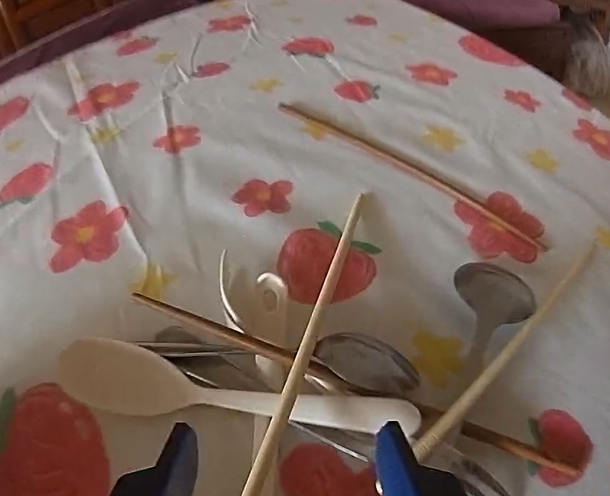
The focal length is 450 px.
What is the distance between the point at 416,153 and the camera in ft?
0.94

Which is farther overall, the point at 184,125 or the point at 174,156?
the point at 184,125

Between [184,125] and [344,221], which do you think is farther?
[184,125]

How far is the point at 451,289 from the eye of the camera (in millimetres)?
213

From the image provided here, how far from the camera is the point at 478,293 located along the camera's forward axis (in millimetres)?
206

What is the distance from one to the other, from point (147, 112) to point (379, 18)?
289 millimetres

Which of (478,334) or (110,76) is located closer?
(478,334)

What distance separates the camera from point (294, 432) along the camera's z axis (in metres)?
0.17

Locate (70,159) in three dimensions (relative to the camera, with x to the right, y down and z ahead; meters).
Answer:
(-0.177, -0.074, 0.305)

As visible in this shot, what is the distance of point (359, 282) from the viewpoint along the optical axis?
217mm

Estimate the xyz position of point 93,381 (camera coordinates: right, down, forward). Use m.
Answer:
(-0.093, 0.056, 0.173)

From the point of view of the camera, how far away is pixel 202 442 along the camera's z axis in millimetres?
166

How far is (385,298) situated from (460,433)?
7.4 cm

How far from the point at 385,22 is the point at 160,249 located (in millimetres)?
375

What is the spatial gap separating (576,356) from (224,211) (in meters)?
0.20

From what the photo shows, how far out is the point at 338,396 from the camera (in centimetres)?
16.1

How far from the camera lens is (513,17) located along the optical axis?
0.82 metres
